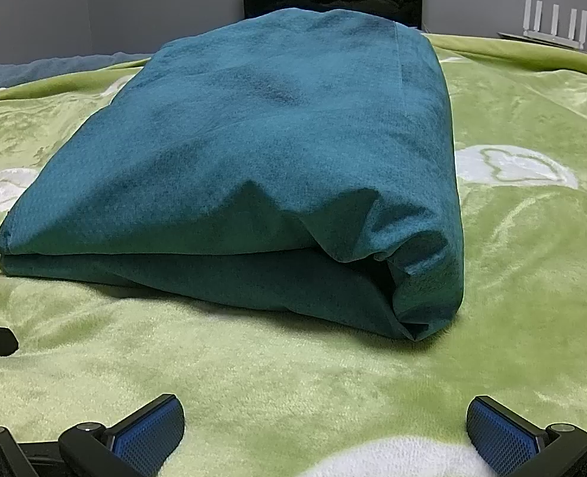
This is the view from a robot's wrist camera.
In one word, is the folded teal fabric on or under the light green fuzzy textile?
On
Using depth, how far is the spot at pixel (x=327, y=323) from the spot at pixel (x=554, y=23), in inches? Leave out the unit.
79.5
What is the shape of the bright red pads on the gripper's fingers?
The pads on the gripper's fingers are blue, not red, and appear roughly rectangular.
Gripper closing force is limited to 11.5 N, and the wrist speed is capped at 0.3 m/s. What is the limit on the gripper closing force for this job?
11.5 N
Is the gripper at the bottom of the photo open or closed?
It is open.
